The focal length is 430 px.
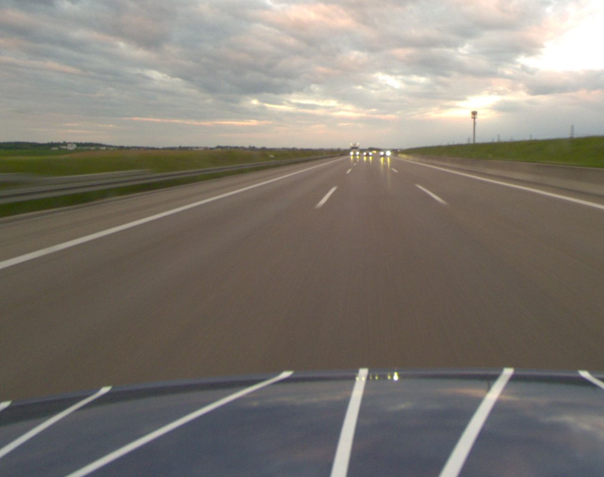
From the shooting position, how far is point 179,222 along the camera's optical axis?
11.1 m

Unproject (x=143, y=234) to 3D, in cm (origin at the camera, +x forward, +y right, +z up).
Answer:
(981, -325, 16)

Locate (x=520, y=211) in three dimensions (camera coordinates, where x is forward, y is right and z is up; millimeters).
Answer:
(10317, 5594, 636)

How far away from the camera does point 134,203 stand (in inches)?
624

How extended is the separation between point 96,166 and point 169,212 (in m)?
9.33

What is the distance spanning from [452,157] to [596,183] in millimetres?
22468

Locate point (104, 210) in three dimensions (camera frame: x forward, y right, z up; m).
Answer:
(14.28, -5.92, 0.99)

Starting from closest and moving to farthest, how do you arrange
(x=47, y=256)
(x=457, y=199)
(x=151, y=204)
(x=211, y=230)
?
(x=47, y=256)
(x=211, y=230)
(x=457, y=199)
(x=151, y=204)

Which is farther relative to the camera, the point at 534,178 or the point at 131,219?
the point at 534,178

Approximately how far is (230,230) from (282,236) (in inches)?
57.9

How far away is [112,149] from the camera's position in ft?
75.9

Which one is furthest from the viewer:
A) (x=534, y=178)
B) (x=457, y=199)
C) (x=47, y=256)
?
(x=534, y=178)

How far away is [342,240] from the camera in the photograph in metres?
8.10

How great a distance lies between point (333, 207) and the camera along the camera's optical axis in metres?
12.5

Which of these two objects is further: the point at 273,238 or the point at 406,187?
the point at 406,187

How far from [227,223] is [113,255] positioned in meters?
3.14

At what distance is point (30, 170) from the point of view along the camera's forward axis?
656 inches

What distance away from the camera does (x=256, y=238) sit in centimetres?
882

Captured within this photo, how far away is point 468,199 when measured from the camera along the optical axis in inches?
502

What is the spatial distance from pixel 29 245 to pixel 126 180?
10795mm

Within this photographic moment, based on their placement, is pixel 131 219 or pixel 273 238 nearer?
pixel 273 238

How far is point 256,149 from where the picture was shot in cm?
4943

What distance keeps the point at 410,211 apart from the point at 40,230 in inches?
346
